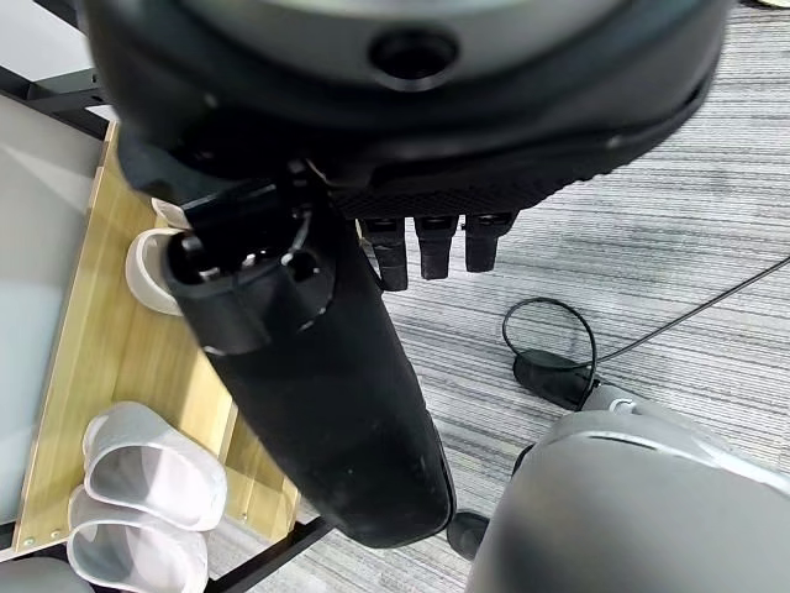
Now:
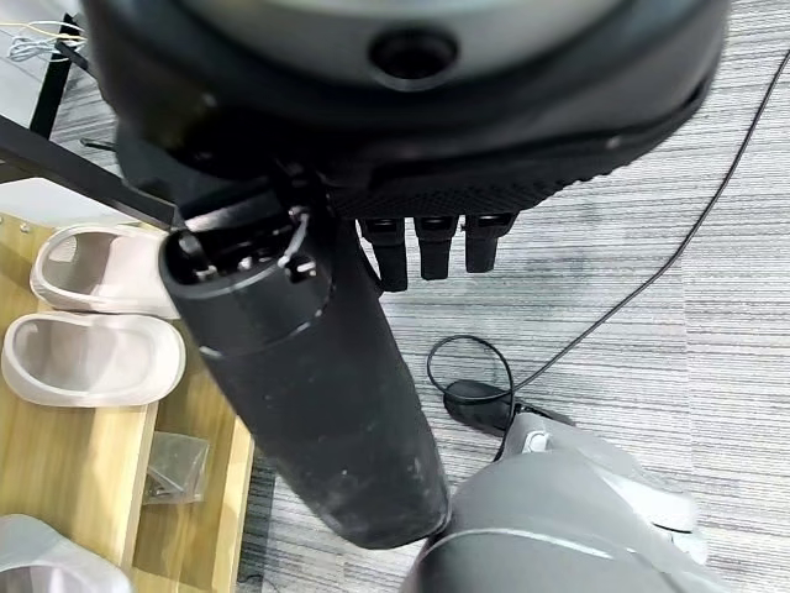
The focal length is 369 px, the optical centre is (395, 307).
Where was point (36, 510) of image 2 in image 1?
[149, 400]
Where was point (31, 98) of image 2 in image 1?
hidden
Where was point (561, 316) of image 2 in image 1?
[661, 294]
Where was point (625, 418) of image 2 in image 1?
[712, 409]
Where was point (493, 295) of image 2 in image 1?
[587, 262]
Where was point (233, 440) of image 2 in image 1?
hidden
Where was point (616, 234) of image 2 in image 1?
[745, 209]
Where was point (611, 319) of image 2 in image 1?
[720, 304]
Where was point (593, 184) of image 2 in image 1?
[728, 150]
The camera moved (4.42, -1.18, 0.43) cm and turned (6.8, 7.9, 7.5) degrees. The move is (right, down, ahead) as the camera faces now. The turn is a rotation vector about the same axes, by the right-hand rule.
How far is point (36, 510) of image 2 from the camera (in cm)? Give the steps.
In image 1: (149, 400)
Lens distortion: too large to triangulate
Depth ≈ 40.2 cm
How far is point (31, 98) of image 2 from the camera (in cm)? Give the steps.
In image 1: hidden, so can't triangulate
Depth ≈ 89.9 cm
